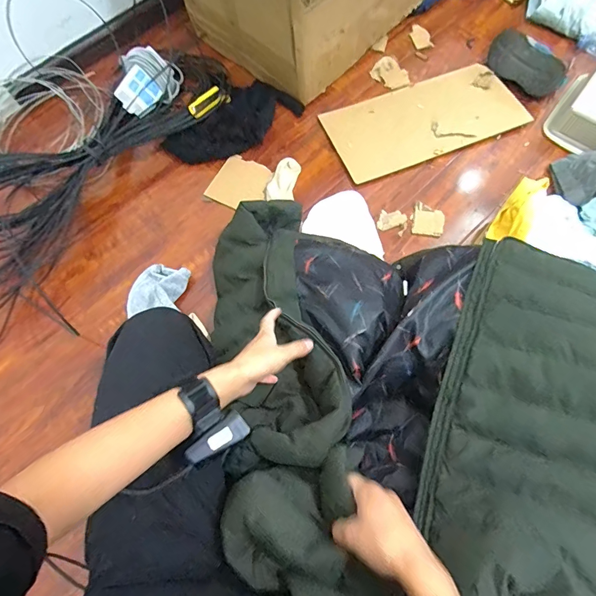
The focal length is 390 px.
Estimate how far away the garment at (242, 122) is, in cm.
92.3
